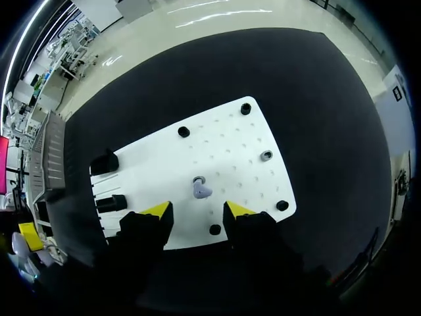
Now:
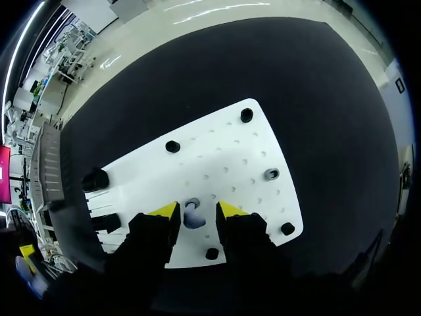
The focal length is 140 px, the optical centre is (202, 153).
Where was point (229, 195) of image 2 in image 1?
[231, 173]
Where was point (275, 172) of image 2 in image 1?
[269, 153]
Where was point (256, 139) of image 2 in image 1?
[253, 129]
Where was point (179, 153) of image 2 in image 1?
[189, 137]
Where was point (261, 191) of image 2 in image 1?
[258, 171]
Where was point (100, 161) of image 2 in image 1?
[110, 147]
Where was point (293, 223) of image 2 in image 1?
[287, 201]
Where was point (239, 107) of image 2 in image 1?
[240, 102]
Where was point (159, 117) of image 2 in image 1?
[171, 108]
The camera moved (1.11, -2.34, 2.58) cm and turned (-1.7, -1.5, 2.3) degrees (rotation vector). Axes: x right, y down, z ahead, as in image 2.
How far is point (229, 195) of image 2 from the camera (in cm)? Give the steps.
In image 1: (231, 173)
Lens distortion: small
Corrected for the turn = (231, 173) rotated by (1.7, 1.5, -2.3) degrees = (235, 168)
Shift in y = 168 − 195 = -27 px
Pixels from centre = 168 − 153 = 15 px
Depth = (focal length × move down − pixels from centre × move ahead) / shift = (140 × (-2.34) − 15 × 2.58) / (-27) = (-327.6 − 38.7) / (-27) = -366.3 / (-27) = 13.6 cm
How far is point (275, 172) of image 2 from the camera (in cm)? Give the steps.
In image 1: (269, 153)
Lens distortion: too large to triangulate
Depth ≈ 11.5 cm
